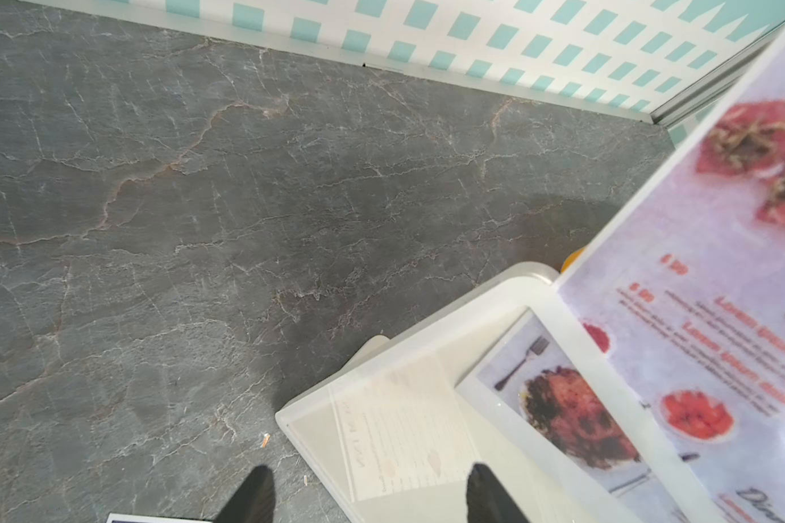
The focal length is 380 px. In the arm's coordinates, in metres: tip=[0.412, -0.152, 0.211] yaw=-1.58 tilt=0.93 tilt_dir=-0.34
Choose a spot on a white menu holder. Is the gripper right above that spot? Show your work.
White menu holder: pixel (383, 415)
Going straight down, the gripper lands at: (252, 456)
Error right in the image ≈ 0.049 m
Error up in the image ≈ 0.021 m
Image right, in the arm's axes = (cos(yaw), sin(yaw)) = (cos(-1.58), sin(-1.58)) = (-0.009, -1.000)
Image up, in the arm's axes = (-sin(yaw), cos(yaw)) = (1.000, -0.009)
Move = error right · image right + error up · image up = 0.049 · (-0.009, -1.000) + 0.021 · (1.000, -0.009) = (0.021, -0.049) m
Target = tip + move = (0.412, -0.152) + (0.021, -0.049) = (0.433, -0.201) m
Distance to move = √(0.021² + (-0.049)²) = 0.053 m
Lined up (within 0.02 m)? 0.053 ≥ 0.02, so no
